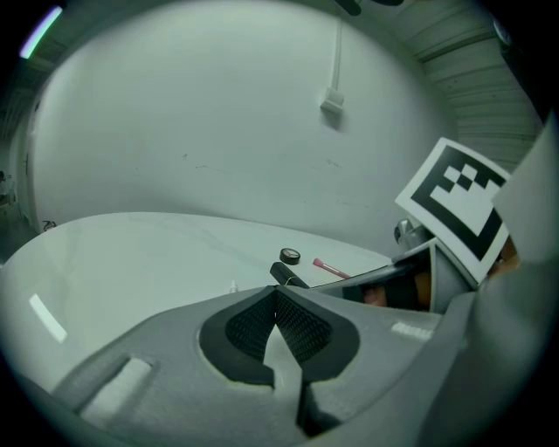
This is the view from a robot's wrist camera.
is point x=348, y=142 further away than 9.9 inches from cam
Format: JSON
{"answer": true}
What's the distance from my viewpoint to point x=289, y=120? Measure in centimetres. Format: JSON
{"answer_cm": 43.7}
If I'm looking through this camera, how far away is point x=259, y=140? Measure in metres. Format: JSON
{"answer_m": 0.445}
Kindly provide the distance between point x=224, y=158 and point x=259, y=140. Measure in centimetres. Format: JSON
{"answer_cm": 14.5}
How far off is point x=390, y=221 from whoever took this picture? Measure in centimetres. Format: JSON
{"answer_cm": 66.9}
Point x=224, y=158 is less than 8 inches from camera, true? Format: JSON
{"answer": false}
